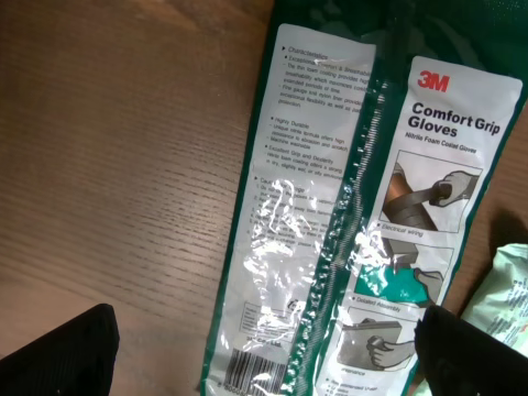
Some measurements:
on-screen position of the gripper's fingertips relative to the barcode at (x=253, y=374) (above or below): above
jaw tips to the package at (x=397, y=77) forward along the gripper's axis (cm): 11.5
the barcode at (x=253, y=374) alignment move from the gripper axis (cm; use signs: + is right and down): [-0.6, 13.0]
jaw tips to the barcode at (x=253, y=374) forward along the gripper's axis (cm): 8.5
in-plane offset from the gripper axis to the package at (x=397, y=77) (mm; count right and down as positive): [67, -48]
